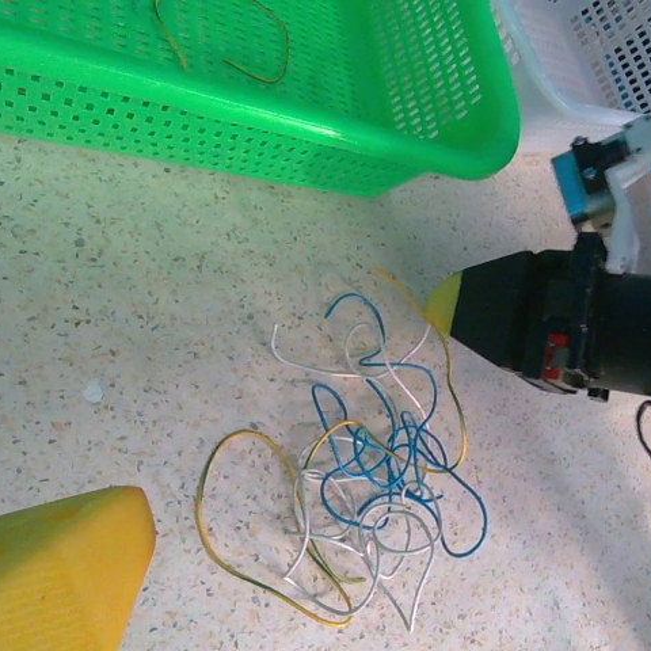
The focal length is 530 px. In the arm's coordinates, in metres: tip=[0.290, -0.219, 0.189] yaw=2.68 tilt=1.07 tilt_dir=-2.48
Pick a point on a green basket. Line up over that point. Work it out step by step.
Green basket: pixel (393, 91)
Going straight down, the gripper lands at: (157, 547)
Offset right in the image ≈ 0.094 m
Offset up in the image ≈ 0.303 m
Image right, in the arm's axes = (cos(yaw), sin(yaw)) = (cos(2.68), sin(2.68)) = (-0.895, 0.445)
Image up, in the arm's axes = (-sin(yaw), cos(yaw)) = (-0.445, -0.895)
Move = offset right × image right + offset up × image up = 0.094 × (-0.895, 0.445) + 0.303 × (-0.445, -0.895) = (-0.219, -0.229) m
Goal = tip + move = (0.290, -0.219) + (-0.219, -0.229) = (0.071, -0.448) m
Length of the move = √((-0.219)² + (-0.229)²) = 0.317 m
Already lined up (within 0.02 m)? 0.317 ≥ 0.02, so no
